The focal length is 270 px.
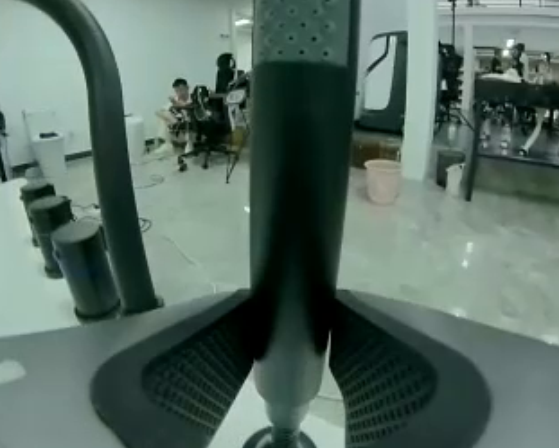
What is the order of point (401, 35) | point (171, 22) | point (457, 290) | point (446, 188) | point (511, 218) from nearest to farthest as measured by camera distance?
point (457, 290)
point (511, 218)
point (446, 188)
point (401, 35)
point (171, 22)

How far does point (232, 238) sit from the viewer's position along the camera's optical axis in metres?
1.468

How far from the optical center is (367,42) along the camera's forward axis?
231.3 cm

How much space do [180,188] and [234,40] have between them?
3.382 meters

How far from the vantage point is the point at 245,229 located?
153.7 cm

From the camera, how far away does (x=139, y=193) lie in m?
2.064

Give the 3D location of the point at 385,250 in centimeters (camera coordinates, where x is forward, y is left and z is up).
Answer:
(131.5, -52.5, -14.7)

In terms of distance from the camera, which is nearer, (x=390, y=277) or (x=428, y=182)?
(x=390, y=277)

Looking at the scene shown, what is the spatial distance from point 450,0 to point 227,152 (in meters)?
2.798

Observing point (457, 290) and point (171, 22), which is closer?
point (457, 290)

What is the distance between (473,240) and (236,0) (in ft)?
16.245

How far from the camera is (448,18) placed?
4464 mm

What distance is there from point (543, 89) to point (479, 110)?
0.435 metres

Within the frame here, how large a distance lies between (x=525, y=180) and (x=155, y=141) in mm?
4203

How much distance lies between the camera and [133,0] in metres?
2.628

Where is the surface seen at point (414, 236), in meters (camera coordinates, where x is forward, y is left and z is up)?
(1.391, -0.727, -0.089)

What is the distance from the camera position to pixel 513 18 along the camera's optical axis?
12.568 ft

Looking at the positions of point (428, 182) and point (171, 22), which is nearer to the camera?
point (428, 182)

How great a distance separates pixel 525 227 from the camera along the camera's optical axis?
1.295m

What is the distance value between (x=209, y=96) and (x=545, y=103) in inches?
104.81

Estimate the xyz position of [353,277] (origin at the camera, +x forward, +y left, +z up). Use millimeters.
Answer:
(1174, -316, -241)

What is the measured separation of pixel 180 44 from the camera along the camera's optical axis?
337.9cm

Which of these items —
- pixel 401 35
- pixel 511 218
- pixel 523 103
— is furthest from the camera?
pixel 401 35
